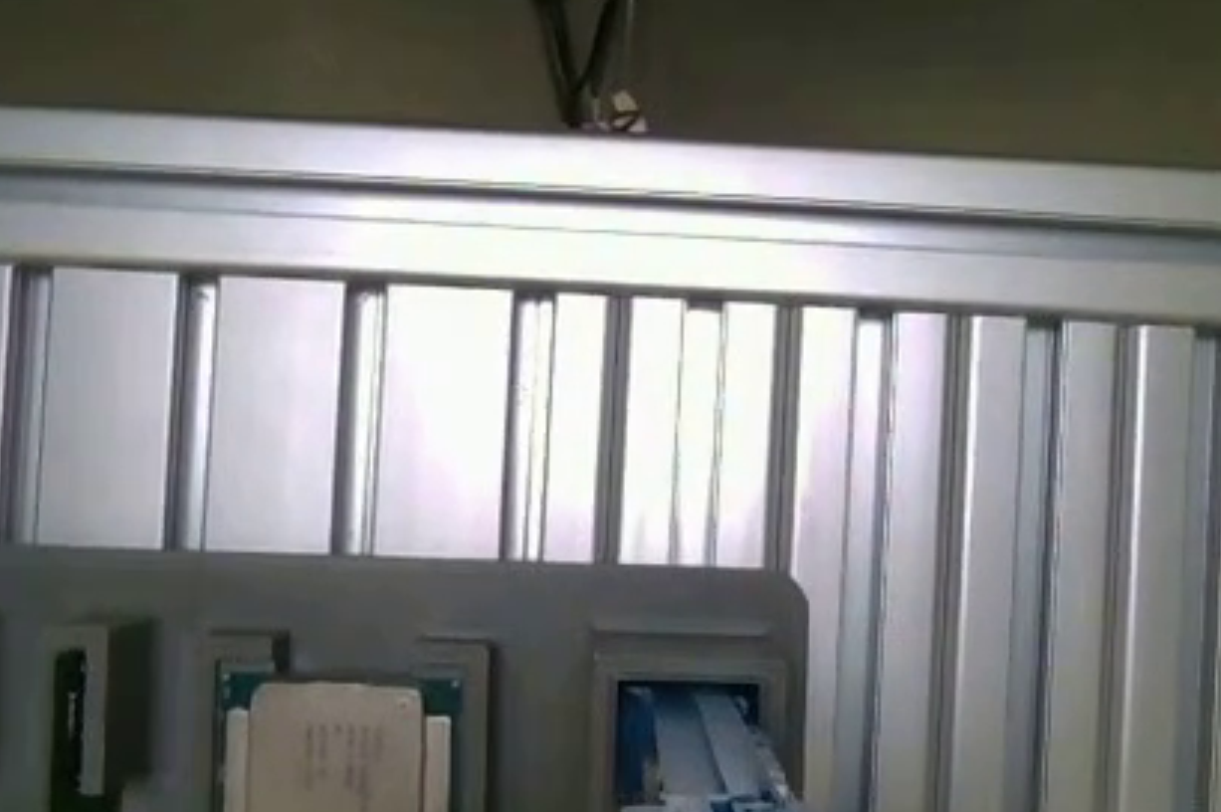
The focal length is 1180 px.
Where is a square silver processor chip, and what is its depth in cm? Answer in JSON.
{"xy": [332, 786], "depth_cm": 24.9}
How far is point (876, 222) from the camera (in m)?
0.278
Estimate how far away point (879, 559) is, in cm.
27.5
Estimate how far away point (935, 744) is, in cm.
27.4
